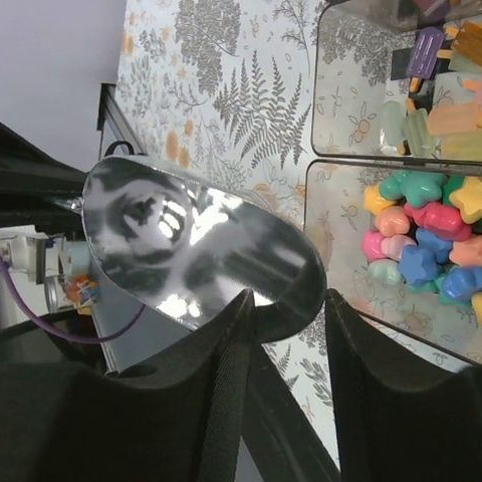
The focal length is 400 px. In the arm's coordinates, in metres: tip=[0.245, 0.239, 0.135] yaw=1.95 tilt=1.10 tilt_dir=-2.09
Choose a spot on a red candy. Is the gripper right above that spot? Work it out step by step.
Red candy: at (438, 218)
Spot straight below the gripper: (288, 296)
Offset right in the picture ≈ 0.007 m
Offset up in the picture ≈ 0.027 m
Picture right, in the arm's axes = (cos(yaw), sin(yaw)) = (cos(1.95), sin(1.95)) = (-0.370, 0.929)
Picture up, in the arm's axes = (-sin(yaw), cos(yaw)) = (-0.929, -0.370)
Move = offset right × picture right + offset up × picture up = 0.007 × (-0.370, 0.929) + 0.027 × (-0.929, -0.370) = (-0.028, -0.003) m
Goal = tip + move = (0.245, 0.239) + (-0.028, -0.003) = (0.217, 0.236) m
Distance to move = √((-0.028)² + (-0.003)²) = 0.028 m
Lined up (within 0.02 m)? 0.028 ≥ 0.02, so no
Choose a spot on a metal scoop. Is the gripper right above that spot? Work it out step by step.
Metal scoop: at (177, 240)
Spot straight below the gripper: (288, 296)
Offset right in the picture ≈ -0.043 m
Offset up in the picture ≈ 0.020 m
Picture right, in the arm's axes = (cos(yaw), sin(yaw)) = (cos(1.95), sin(1.95)) = (-0.370, 0.929)
Picture up, in the arm's axes = (-sin(yaw), cos(yaw)) = (-0.929, -0.370)
Move = offset right × picture right + offset up × picture up = -0.043 × (-0.370, 0.929) + 0.020 × (-0.929, -0.370) = (-0.003, -0.047) m
Goal = tip + move = (0.245, 0.239) + (-0.003, -0.047) = (0.242, 0.192) m
Distance to move = √((-0.003)² + (-0.047)²) = 0.047 m
Lined up (within 0.02 m)? 0.047 ≥ 0.02, so no
